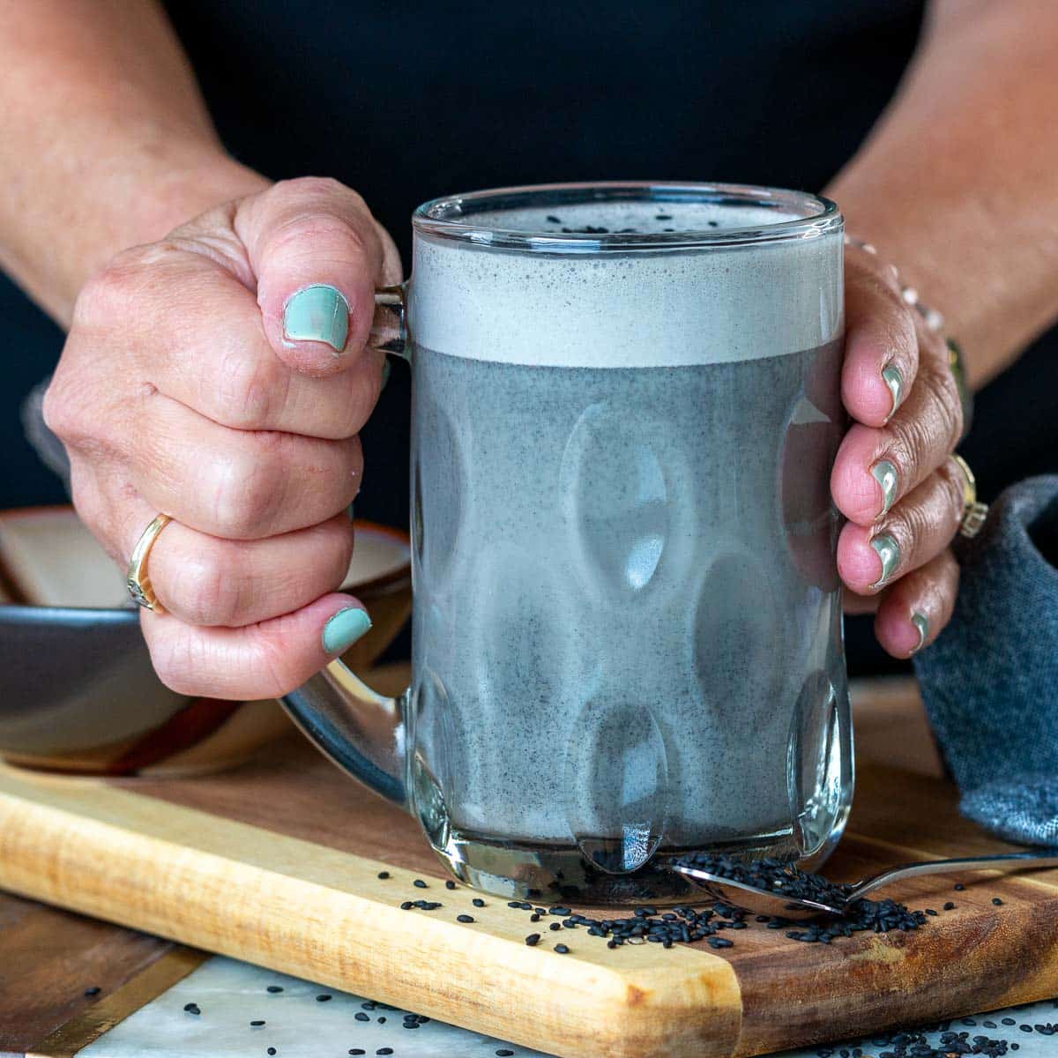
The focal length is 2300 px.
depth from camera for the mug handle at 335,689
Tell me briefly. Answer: The camera sees the mug handle at 335,689 at a depth of 484 millimeters.
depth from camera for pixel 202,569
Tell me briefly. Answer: The camera sees pixel 202,569 at a depth of 452 millimeters.
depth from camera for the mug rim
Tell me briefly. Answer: The camera sees the mug rim at a depth of 472 millimeters.
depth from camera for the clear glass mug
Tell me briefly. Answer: The camera sees the clear glass mug at a depth of 426 millimeters.
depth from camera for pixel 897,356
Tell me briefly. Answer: The camera sees pixel 897,356 at a depth of 457 millimeters.
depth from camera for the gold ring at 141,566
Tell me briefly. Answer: The camera sees the gold ring at 141,566 at a depth of 463 millimeters.
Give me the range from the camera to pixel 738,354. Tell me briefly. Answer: In this image, the depth of pixel 738,354 is roughly 422 millimeters.
